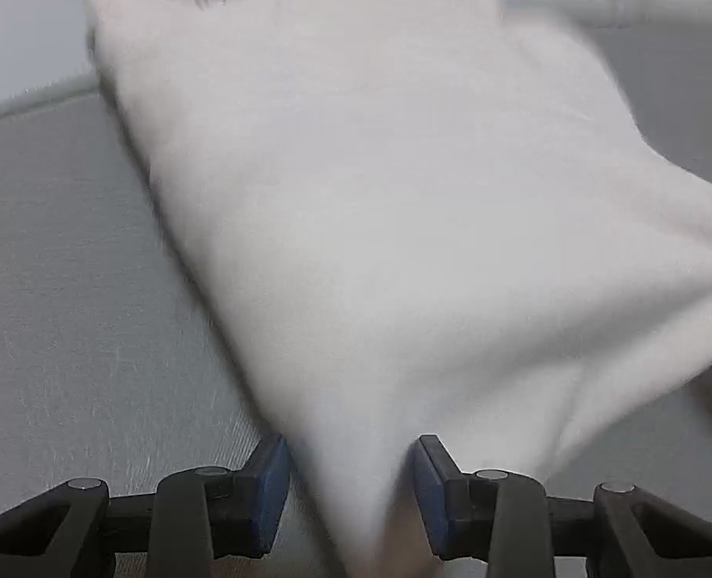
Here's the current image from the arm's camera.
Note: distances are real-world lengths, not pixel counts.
I'd like to know the distance between point (243, 99) and point (671, 548). A rough figure will do.

~20 cm

Identify whichever of point (330, 168) and point (671, 548) lies farther from the camera.

point (330, 168)

Tell me how far into the scene point (243, 99) sits, measured from the camera. A rough figure will do.

~21 cm

Depth reading at point (427, 159)? A rough figure will do.

~20 cm

From where this photo was taken, how far away is point (276, 560)? A rough figure will do.

~19 cm

